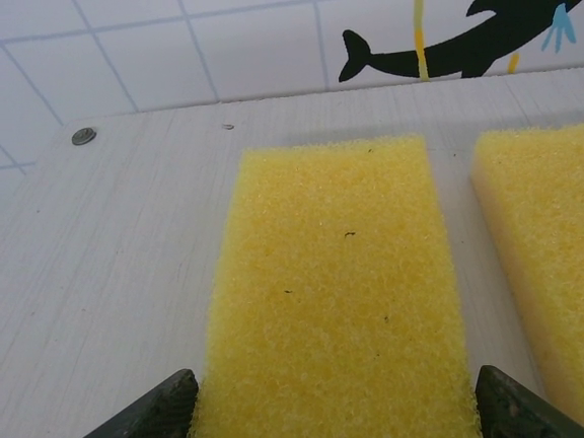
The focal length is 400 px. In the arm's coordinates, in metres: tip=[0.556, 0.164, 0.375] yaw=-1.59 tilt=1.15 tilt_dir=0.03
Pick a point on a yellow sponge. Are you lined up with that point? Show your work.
Yellow sponge: pixel (337, 384)
Where the gripper would land if lowered straight down: (336, 388)
Error right in the image ≈ 0.001 m
Error up in the image ≈ -0.002 m
Image right, in the arm's axes = (cos(yaw), sin(yaw)) = (cos(-1.59), sin(-1.59)) = (-0.019, -1.000)
Image up, in the arm's axes = (-sin(yaw), cos(yaw)) = (1.000, -0.019)
Move = error right * image right + error up * image up = 0.001 * (-0.019, -1.000) + (-0.002) * (1.000, -0.019) = (-0.002, -0.001) m
New position = tip + move = (0.556, 0.164) + (-0.002, -0.001) = (0.554, 0.163) m
Distance to move = sqrt((-0.002)^2 + (-0.001)^2) = 0.002 m
Lined up (within 0.02 m)? 0.002 < 0.02, so yes
